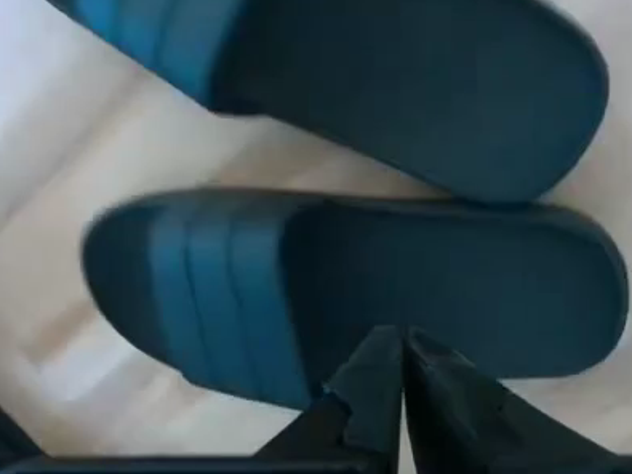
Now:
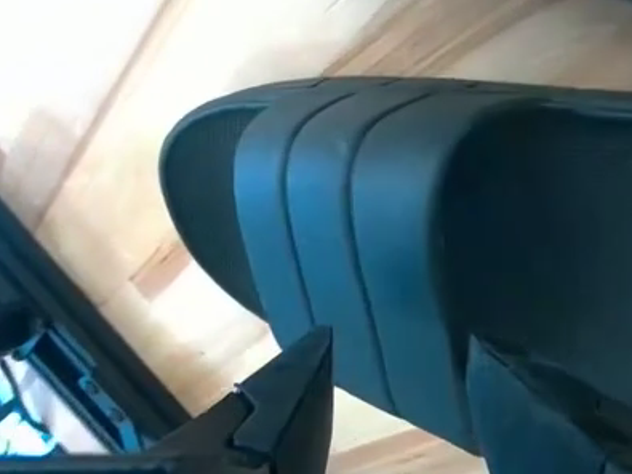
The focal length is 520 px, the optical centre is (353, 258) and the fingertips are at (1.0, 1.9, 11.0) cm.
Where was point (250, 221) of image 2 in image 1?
[162, 283]
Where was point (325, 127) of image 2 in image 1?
[212, 215]
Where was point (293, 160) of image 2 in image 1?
[193, 238]
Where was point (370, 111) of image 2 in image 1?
[234, 209]
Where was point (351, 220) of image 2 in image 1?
[232, 276]
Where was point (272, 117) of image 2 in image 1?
[171, 214]
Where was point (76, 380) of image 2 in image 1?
out of view
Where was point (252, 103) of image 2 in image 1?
[150, 205]
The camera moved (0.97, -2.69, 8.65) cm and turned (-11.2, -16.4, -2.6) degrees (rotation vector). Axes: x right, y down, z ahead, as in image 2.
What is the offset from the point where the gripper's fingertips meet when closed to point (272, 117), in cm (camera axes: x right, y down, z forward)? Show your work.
Same point in image 1: (171, 214)
Lens distortion: small
With the camera's turn undone = (171, 214) rotated by (11.2, 16.4, 2.6) degrees = (328, 109)
Parallax in x = 328 − 272 = 56 px
Pixels from centre = 328 − 353 = -25 px
Depth = (focal length × move right − pixels from centre × move ahead) / parallax = (520 × 0.97 − (-25) × 8.65) / 56 = (504.4 − (-216.25)) / 56 = 720.65 / 56 = 12.9 cm
Right of the camera = (x − centre x) × depth / focal length = (272 − 353) × 12.9 / 520 = -2.0 cm
Down from the camera = (y − centre y) × depth / focal length = (117 − 258) × 12.9 / 520 = -3.5 cm
From the fingertips = (right, down, depth) − fingertips = (-2.0, -3.5, 12.9) − (1.0, 1.9, 11.0) = (-3.0, -5.4, 1.9) cm
Between the fingers? no
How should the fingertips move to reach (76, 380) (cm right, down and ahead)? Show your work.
Same point in image 1: out of view, so can't triangulate
Estimated depth ≈ 29.6 cm
Right of the camera = (x − centre x) × depth / focal length = (76 − 353) × 29.6 / 520 = -15.8 cm
Down from the camera = (y − centre y) × depth / focal length = (380 − 258) × 29.6 / 520 = 6.9 cm
From the fingertips = (right, down, depth) − fingertips = (-15.8, 6.9, 29.6) − (1.0, 1.9, 11.0) = (-16.8, 5.0, 18.6) cm
Between the fingers? no
